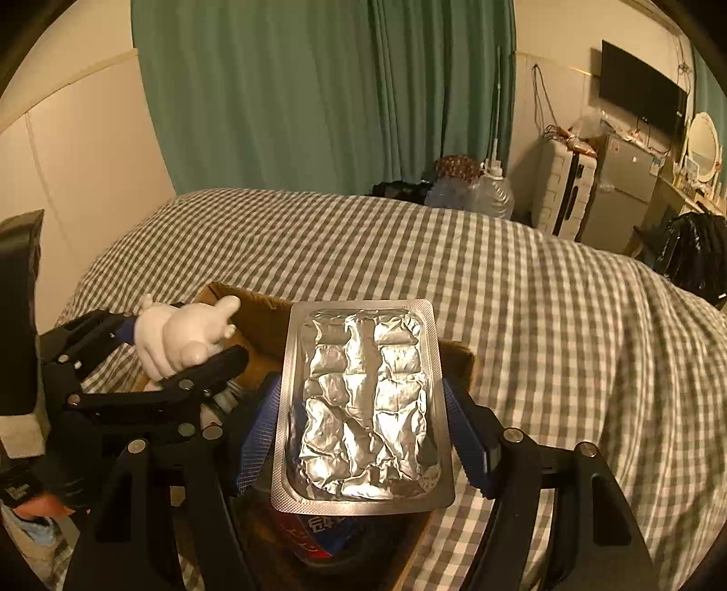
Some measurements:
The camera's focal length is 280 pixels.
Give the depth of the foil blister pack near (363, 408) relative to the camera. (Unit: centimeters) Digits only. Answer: 10.2
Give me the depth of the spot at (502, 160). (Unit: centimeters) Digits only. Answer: 150.9
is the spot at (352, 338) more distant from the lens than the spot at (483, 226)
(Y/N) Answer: N
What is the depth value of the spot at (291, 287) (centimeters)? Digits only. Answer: 32.4
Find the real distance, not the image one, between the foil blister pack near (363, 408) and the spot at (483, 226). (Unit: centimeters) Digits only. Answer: 32.3
